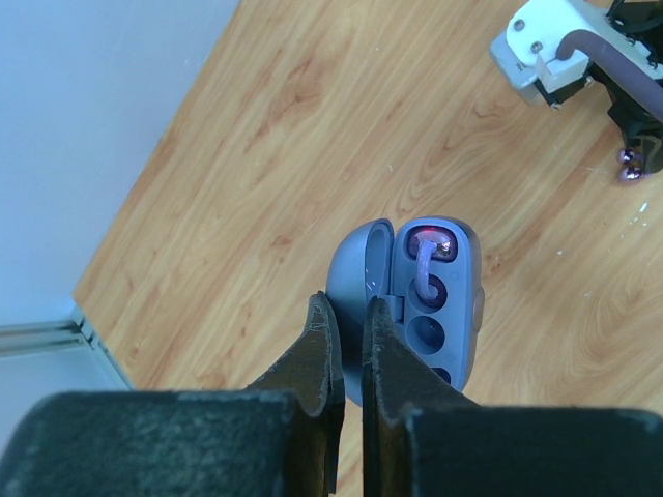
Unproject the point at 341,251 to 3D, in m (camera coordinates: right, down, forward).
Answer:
(0.003, 0.001, 0.138)

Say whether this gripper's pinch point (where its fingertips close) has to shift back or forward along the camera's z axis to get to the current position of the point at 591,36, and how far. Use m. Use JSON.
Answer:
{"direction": "forward", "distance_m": 0.054}

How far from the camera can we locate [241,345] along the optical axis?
51.7 cm

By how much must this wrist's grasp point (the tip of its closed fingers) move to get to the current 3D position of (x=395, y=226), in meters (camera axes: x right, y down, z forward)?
(0.055, -0.040, 0.286)

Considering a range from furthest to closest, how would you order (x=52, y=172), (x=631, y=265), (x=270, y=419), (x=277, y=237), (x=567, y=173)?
(x=52, y=172), (x=277, y=237), (x=567, y=173), (x=631, y=265), (x=270, y=419)

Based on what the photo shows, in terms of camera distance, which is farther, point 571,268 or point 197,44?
point 197,44

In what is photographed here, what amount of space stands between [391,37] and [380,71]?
0.035 m

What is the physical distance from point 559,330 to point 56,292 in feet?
2.119

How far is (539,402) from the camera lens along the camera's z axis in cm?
36.3

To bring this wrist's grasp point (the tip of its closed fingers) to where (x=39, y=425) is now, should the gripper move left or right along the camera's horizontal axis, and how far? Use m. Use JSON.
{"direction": "left", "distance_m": 0.029}

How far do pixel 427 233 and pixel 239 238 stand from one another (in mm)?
410

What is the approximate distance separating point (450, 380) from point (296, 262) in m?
0.356

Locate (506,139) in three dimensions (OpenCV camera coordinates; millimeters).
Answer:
(155, -97, 389)

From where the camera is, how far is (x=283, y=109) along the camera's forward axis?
0.509 metres

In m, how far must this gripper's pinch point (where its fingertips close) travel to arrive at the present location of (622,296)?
0.292

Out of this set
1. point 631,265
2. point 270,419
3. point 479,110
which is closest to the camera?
point 270,419

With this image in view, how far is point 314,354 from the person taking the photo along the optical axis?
94 mm

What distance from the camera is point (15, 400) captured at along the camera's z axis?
57.6 centimetres

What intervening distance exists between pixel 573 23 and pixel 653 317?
0.238 meters

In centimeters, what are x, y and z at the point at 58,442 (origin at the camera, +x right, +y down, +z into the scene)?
(-1.9, 1.4, 3.2)

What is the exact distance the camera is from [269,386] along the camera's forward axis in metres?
0.076

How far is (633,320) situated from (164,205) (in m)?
0.531

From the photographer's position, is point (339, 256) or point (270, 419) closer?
point (270, 419)

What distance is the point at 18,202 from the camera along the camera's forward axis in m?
0.530

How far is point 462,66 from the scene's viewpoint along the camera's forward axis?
0.411 meters

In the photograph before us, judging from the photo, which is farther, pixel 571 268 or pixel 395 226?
pixel 395 226

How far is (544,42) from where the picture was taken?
222 millimetres
